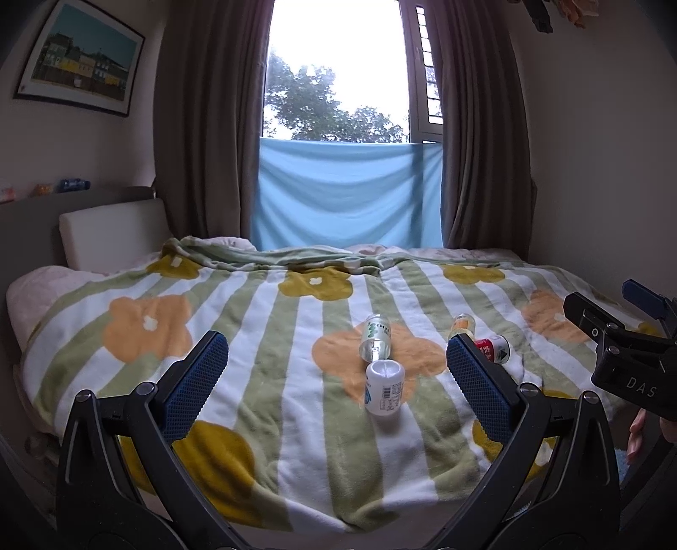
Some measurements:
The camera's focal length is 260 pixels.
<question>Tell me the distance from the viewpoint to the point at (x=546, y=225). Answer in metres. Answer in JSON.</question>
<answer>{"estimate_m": 1.10}</answer>
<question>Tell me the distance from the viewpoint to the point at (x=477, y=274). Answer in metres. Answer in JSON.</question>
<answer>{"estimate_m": 0.82}</answer>
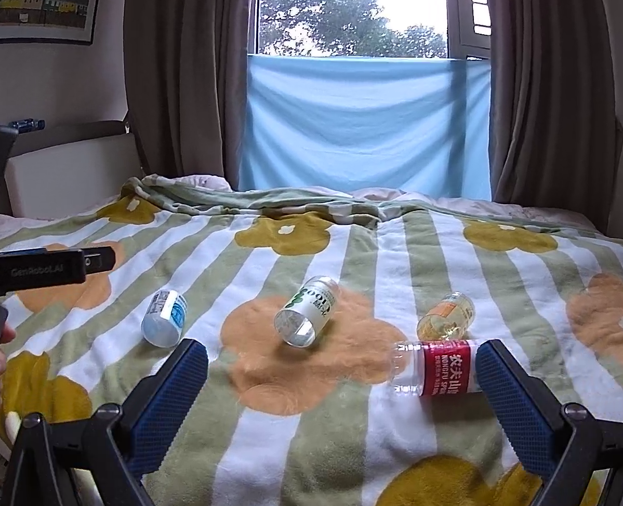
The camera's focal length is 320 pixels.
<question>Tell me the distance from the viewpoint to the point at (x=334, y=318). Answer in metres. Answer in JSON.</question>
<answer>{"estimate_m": 0.48}</answer>
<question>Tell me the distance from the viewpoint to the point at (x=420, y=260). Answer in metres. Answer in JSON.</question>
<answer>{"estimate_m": 0.62}</answer>
